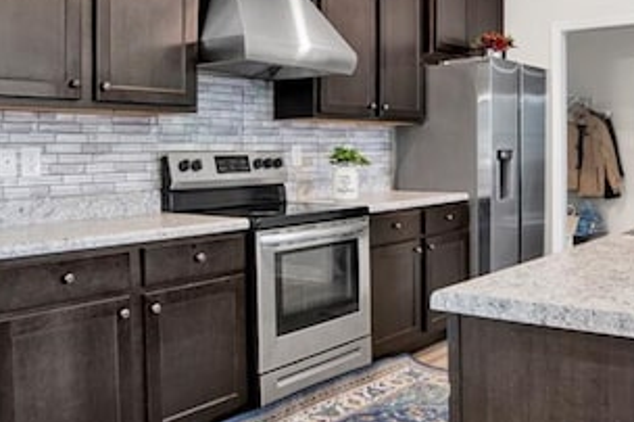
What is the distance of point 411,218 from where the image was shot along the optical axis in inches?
152

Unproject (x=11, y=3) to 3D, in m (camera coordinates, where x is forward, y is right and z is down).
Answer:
(2.51, -1.01, -0.70)

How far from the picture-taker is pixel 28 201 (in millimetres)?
2868

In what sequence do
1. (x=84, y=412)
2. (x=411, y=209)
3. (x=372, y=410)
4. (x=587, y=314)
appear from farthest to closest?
(x=411, y=209), (x=372, y=410), (x=84, y=412), (x=587, y=314)

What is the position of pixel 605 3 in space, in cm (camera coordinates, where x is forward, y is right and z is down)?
(460, 192, -138)

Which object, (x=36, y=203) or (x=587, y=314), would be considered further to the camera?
(x=36, y=203)

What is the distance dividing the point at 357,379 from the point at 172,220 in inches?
48.1

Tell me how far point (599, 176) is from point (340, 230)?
425cm

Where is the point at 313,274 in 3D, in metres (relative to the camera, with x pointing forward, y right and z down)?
(3.26, 0.00, 0.28)

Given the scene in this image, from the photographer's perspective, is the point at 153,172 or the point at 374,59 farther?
the point at 374,59

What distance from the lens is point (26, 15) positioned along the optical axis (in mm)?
2548

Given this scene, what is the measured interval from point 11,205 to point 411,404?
177 cm

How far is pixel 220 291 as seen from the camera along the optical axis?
286 centimetres

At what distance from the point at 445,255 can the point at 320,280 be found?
1.08 metres

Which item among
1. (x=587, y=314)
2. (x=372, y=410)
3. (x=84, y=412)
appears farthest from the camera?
(x=372, y=410)

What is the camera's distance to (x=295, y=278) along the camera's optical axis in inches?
125

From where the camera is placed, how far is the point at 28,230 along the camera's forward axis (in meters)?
2.61

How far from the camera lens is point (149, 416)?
2.65m

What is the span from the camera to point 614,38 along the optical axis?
6.75m

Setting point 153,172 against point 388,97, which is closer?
point 153,172

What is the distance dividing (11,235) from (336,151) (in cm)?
182

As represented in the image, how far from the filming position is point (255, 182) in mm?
3699

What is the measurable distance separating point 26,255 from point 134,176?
0.99m
